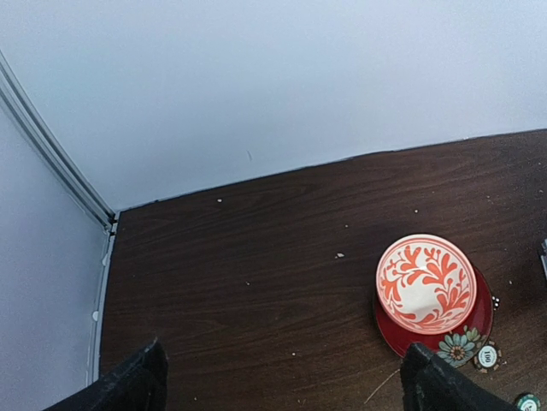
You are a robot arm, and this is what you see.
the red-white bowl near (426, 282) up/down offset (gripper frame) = Down by 11 centimeters.
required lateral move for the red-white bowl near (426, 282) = Right.
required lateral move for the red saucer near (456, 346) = Right.
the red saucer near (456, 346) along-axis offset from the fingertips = 12 centimeters.
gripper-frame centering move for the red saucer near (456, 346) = Right by 20 centimeters, down by 16 centimeters.
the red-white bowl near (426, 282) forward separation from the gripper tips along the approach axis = 19 centimeters.
